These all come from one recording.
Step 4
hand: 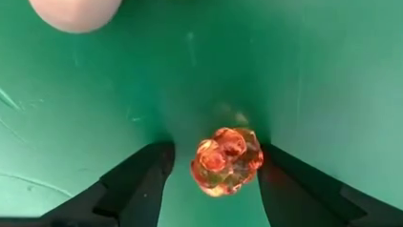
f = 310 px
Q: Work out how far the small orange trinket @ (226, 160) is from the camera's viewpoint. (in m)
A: 0.094 m
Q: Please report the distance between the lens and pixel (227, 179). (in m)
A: 0.096 m
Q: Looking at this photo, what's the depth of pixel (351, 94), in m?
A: 0.096 m
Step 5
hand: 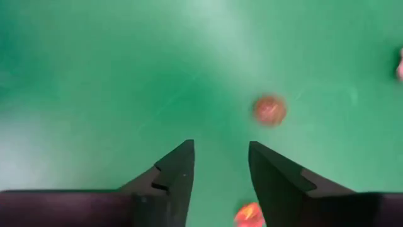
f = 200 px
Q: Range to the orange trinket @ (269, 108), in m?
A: 0.169 m
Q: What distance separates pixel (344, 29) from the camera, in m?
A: 0.158 m
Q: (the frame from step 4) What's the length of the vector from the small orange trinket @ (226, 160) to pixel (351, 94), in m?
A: 0.043 m
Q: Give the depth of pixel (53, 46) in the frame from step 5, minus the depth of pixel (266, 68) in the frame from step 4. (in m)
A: 0.060 m
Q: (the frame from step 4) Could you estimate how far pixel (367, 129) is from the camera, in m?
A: 0.103 m
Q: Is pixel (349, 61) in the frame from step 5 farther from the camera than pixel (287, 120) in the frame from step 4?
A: yes
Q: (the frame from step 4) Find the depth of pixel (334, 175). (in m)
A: 0.110 m
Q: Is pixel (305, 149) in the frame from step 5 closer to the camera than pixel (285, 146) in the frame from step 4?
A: no
